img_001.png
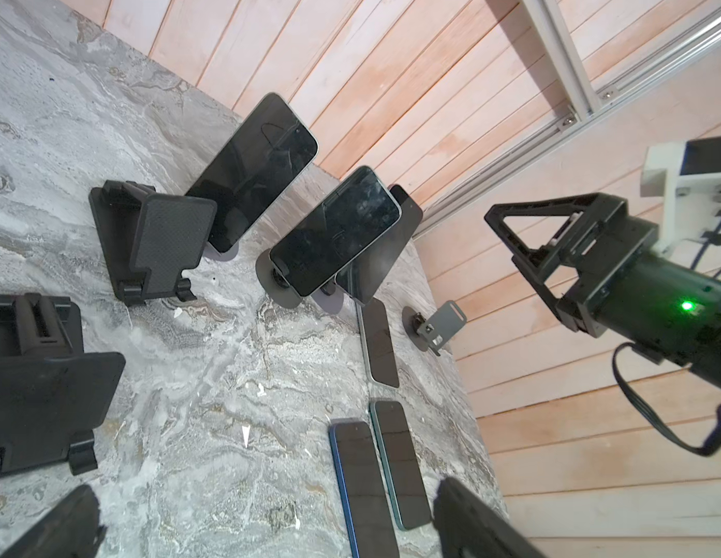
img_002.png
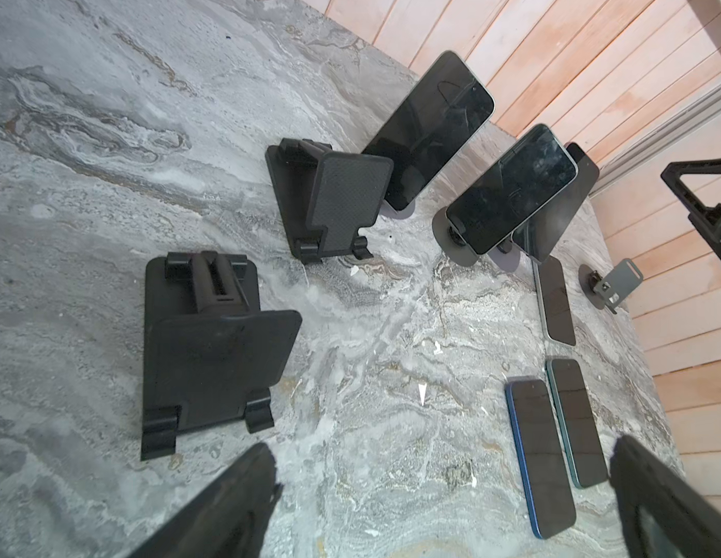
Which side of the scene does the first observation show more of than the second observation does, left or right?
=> Right.
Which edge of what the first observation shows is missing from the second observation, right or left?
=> Right.
